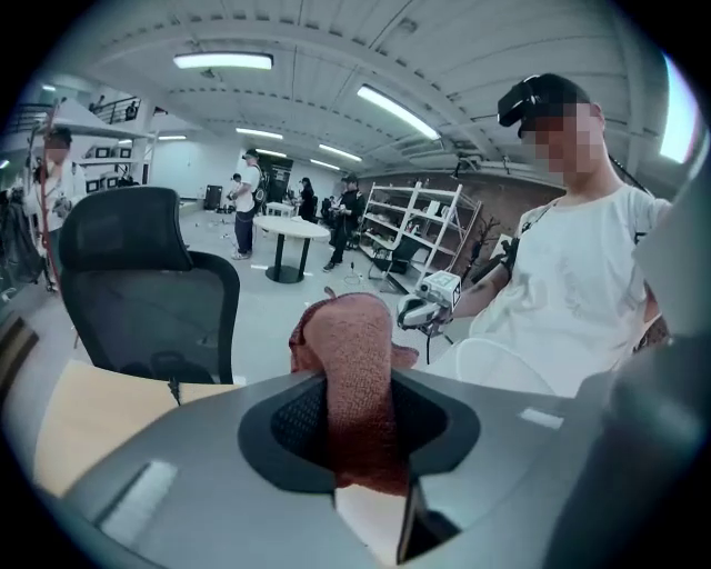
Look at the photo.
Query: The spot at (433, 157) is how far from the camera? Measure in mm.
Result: roughly 2487 millimeters
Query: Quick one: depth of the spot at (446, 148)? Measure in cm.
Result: roughly 204.7 centimeters
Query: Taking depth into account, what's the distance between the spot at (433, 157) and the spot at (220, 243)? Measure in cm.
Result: roughly 422.7 centimeters
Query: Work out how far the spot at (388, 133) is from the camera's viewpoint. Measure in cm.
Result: roughly 267.1 centimeters
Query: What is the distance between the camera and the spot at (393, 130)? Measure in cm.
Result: roughly 247.4 centimeters
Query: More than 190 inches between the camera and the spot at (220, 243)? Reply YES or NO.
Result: NO
